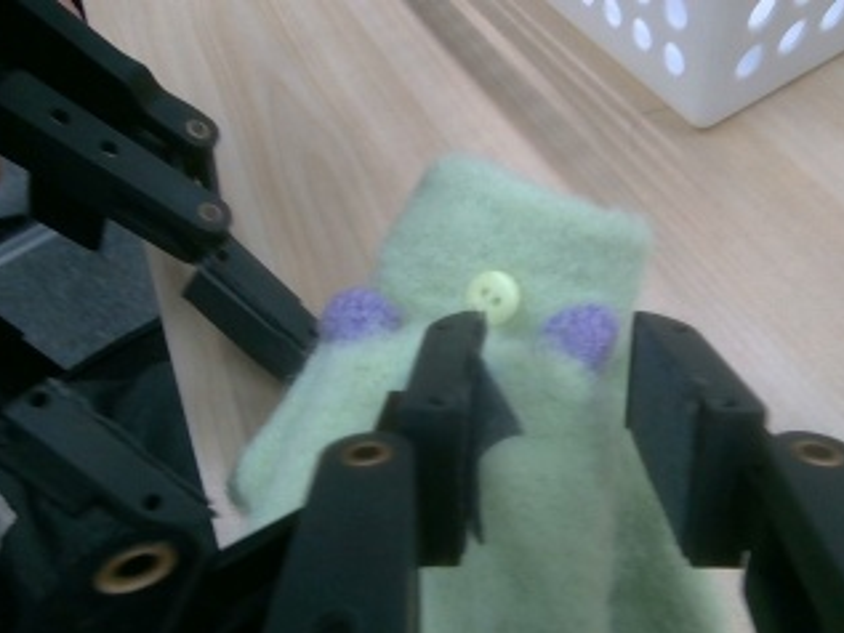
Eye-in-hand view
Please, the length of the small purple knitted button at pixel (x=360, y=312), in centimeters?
1.3 centimeters.

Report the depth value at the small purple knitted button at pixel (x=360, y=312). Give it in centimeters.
9.6 centimeters.

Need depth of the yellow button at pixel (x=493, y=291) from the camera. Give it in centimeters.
9.8 centimeters.

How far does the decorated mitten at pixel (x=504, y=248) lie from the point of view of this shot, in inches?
4.0 inches.

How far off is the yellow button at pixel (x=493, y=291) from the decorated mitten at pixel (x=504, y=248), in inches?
0.3 inches.

